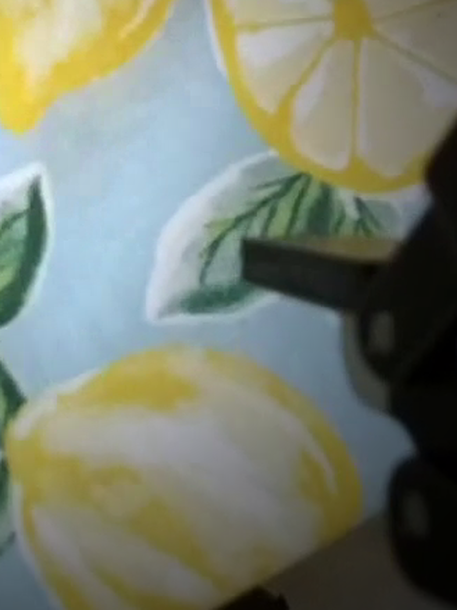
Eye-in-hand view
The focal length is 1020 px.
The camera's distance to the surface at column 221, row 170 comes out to 9.0 in.
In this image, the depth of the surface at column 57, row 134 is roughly 8.7 in.
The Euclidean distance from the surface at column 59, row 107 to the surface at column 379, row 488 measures 4.4 in.
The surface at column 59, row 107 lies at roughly 8.7 in from the camera.
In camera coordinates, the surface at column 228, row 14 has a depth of 8.8 in.
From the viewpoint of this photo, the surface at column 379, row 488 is 9.6 in away.
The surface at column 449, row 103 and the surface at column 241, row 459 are 3.7 in apart.
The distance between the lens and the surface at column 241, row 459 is 9.4 in.
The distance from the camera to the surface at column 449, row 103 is 9.2 in.
